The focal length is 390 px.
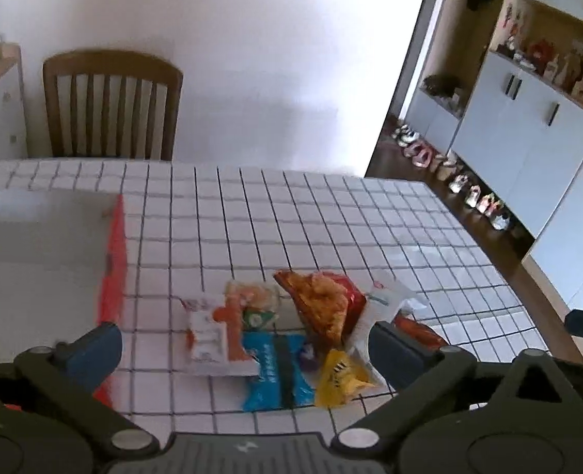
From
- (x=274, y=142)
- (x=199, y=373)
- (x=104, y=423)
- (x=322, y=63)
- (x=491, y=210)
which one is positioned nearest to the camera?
(x=104, y=423)

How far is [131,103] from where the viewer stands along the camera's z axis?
101.4 centimetres

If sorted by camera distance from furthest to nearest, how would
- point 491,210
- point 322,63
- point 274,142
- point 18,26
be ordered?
1. point 491,210
2. point 274,142
3. point 322,63
4. point 18,26

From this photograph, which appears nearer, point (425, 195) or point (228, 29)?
point (425, 195)

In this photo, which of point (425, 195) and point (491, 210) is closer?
point (425, 195)

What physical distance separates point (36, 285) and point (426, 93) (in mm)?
2925

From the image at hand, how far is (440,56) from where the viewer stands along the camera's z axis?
2686 millimetres

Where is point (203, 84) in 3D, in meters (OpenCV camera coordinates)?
(-0.261, -0.465, 1.094)

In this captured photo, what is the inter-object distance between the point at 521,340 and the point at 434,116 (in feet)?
8.265

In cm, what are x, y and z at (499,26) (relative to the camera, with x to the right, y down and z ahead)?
(138.8, -132.7, 196.4)

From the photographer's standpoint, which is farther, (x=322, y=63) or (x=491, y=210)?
(x=491, y=210)

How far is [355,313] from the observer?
387 millimetres

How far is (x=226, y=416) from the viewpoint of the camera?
1.040 feet

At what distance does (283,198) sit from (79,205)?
1.040ft

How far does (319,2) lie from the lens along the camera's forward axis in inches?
39.62

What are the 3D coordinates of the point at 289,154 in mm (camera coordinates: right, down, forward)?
(-3, -290, 1353)

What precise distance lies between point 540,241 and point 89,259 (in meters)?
2.186

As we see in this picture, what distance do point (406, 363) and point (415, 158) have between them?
8.772 feet

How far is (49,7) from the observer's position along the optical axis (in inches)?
30.81

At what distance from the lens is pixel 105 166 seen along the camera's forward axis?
0.544 meters

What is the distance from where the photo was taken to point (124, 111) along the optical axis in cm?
103.0

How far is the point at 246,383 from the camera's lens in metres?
0.348

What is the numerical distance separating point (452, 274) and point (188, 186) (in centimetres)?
42.0
